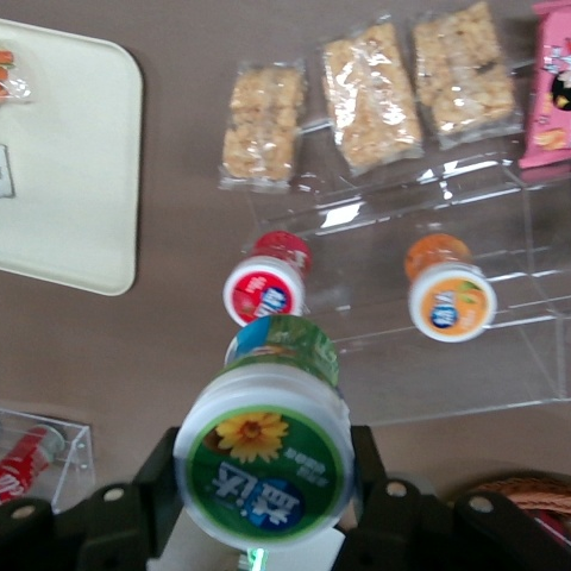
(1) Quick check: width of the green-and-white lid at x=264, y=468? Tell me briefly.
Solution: About 2.0 inches across.
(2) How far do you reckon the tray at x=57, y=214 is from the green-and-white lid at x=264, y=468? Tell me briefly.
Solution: Roughly 18.8 inches.
